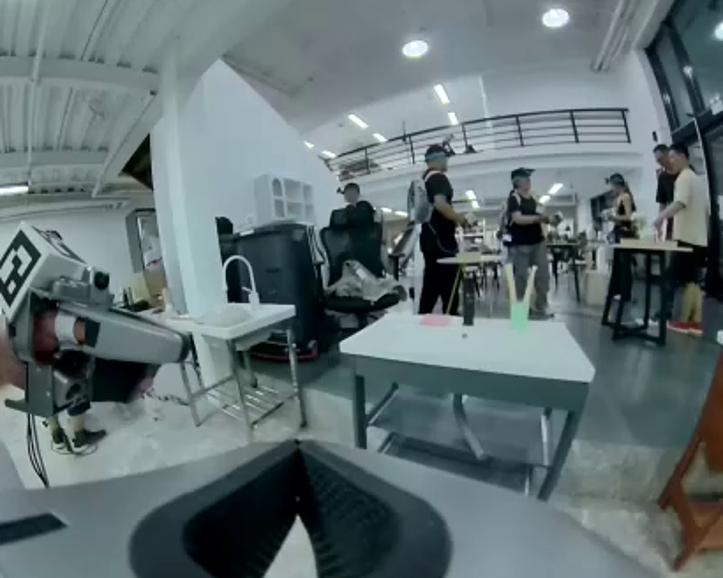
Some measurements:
Operator: Quick sanity check: the spot at [348, 210] more than 5 metres out from the camera? Answer yes or no.
Robot: No.
Operator: Is the spot at [97, 471] less than 0.56 metres out from the lens? Answer yes or no.
Robot: No.
Operator: Compute the norm of the vector from the spot at [277, 289] to the spot at [311, 432].
Robot: Roughly 1.01 metres.
Operator: What's the camera's distance to the spot at [311, 432]?
Robot: Roughly 1.50 metres.
Operator: Estimate the distance between the camera and the spot at [97, 133].
Robot: Roughly 1.88 metres.
Operator: Compute the depth of the spot at [316, 339] in camera coordinates.
Robot: Roughly 1.99 metres.
Operator: What's the depth of the spot at [83, 159] in this frame?
Robot: Roughly 2.06 metres.
Operator: In this photo, does the spot at [277, 289] lie less than 4.6 metres from the point the shot was taken from? Answer yes or no.
Robot: Yes.
